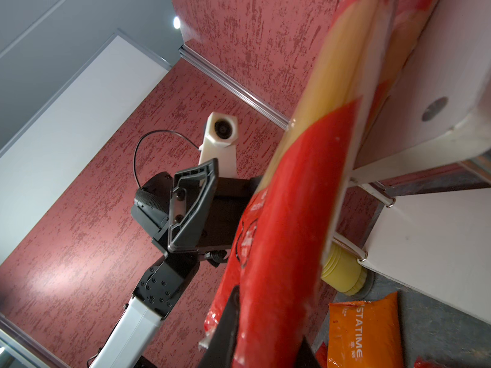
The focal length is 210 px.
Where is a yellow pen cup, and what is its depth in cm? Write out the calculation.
Pixel: (343, 274)
Endpoints: (333, 288), (354, 254)
Size in the image = sqrt((354 - 333)^2 + (288 - 254)^2) = 40 px
Physical size ≈ 10.2 cm
Depth = focal length * physical size / size in the image = 210 * 10.2 / 40 = 53.5 cm
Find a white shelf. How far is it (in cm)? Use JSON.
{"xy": [442, 80], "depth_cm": 10.3}
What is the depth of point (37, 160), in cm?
72.7
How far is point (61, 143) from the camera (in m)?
0.746
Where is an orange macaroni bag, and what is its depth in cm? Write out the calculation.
Pixel: (362, 331)
Endpoints: (329, 329), (400, 329)
Size in the image = 400 - 329 = 71 px
Physical size ≈ 15.3 cm
Depth = focal length * physical size / size in the image = 210 * 15.3 / 71 = 45.3 cm
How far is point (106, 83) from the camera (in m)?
0.806
